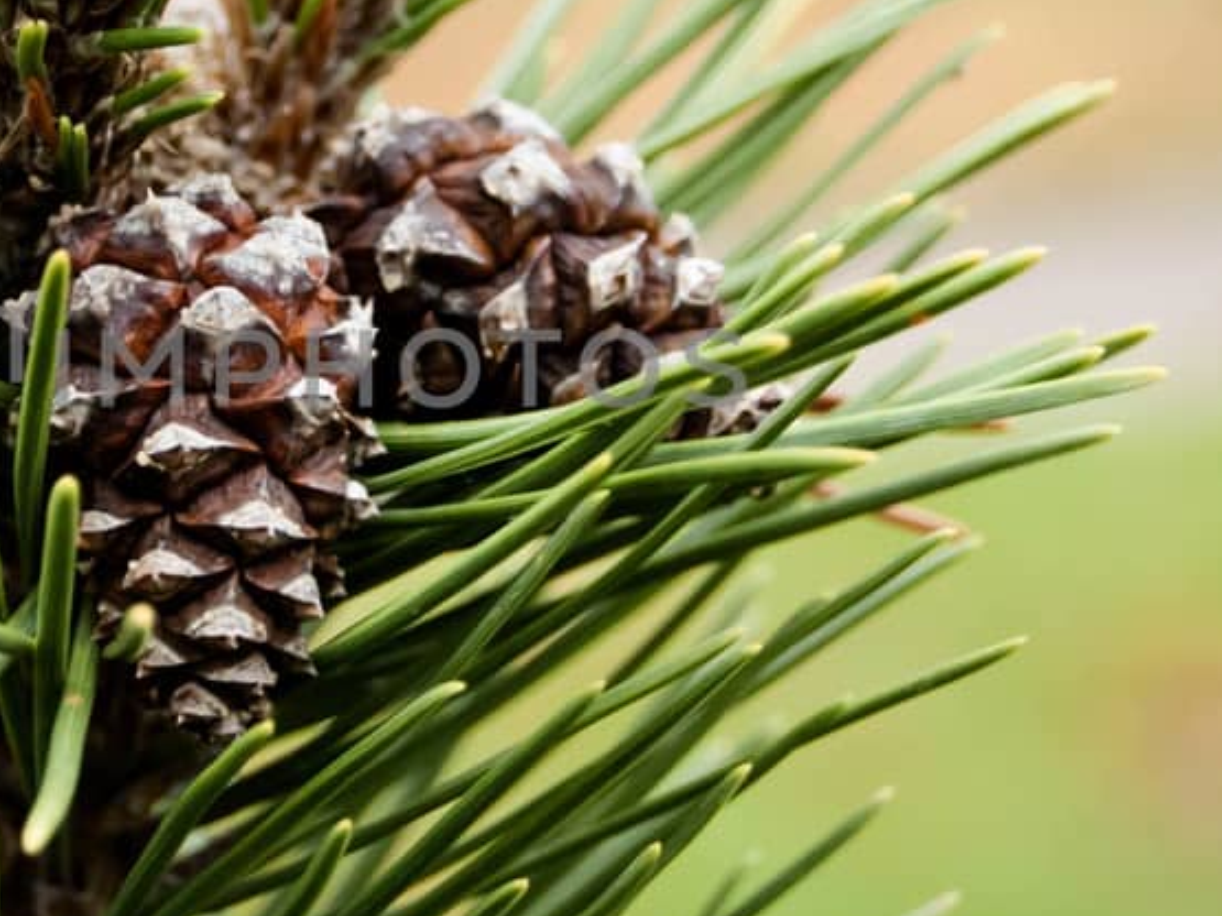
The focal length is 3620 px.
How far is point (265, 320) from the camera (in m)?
0.254
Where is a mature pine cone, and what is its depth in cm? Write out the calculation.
Pixel: (212, 439)
Endpoints: (197, 186), (225, 734)
Size in the image = √((225 - 197)² + (734 - 186)²) = 549 px
Physical size ≈ 3.8 cm
Distance from the camera = focal length × physical size / size in the image = 3620 × 3.8 / 549 = 25.1 cm
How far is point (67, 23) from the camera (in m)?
0.256
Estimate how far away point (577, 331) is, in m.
0.268
